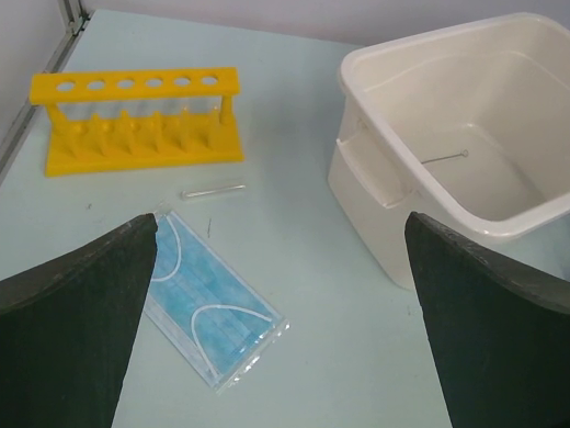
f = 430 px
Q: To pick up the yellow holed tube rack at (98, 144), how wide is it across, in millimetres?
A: 115 mm
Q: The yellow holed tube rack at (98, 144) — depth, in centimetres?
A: 52.1 cm
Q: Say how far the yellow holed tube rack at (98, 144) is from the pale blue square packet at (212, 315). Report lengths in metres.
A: 0.253 m
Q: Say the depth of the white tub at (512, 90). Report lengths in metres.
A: 0.590 m
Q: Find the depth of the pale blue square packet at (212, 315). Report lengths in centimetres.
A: 43.4 cm
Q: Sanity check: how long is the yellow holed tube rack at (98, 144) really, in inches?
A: 8.5 in
